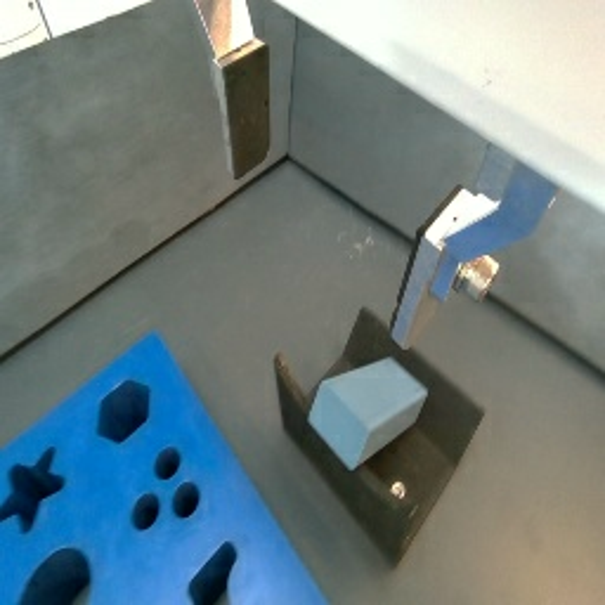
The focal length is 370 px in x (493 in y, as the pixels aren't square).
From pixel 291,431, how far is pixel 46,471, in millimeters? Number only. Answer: 186
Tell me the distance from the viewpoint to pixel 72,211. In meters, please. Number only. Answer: 0.42
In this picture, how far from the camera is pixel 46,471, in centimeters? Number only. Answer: 27
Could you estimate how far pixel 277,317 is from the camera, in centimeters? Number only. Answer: 39
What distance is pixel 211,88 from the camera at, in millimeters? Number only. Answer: 493
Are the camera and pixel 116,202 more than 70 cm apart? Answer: no
